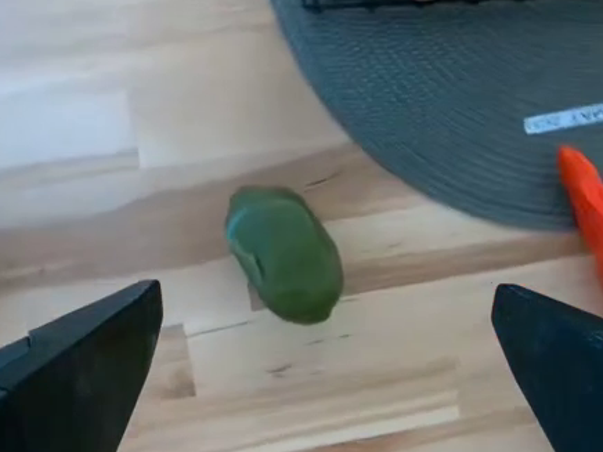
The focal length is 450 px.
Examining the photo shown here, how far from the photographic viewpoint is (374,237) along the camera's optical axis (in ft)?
0.85

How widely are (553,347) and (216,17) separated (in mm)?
230

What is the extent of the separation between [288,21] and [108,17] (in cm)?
9.7

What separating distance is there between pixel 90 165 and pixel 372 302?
178 millimetres

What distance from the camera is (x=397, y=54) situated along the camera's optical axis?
251 mm

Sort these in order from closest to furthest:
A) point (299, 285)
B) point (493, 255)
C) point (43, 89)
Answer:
point (299, 285) < point (43, 89) < point (493, 255)

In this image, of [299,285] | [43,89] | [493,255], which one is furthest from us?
[493,255]

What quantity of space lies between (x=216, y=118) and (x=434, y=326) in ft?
0.58

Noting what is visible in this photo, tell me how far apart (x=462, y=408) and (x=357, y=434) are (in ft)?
0.22

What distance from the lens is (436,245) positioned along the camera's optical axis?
264mm

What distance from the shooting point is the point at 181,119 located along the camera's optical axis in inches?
9.72

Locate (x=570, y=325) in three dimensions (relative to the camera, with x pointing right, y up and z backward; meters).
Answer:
(0.050, -0.018, -0.083)

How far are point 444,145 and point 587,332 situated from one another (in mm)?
192

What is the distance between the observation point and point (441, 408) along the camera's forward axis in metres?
0.27

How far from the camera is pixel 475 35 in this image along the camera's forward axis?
25.3 centimetres

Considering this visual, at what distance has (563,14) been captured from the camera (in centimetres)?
25.5

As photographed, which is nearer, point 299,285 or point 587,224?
point 299,285

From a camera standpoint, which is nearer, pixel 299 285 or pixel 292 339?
pixel 299 285

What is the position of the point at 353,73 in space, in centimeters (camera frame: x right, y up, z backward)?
(2.9, 8.5, -25.1)

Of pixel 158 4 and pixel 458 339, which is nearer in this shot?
pixel 158 4

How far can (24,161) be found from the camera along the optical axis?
242mm

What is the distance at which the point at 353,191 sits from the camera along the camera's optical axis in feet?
0.84

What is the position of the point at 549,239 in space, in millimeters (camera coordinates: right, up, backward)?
(149, -8, -268)
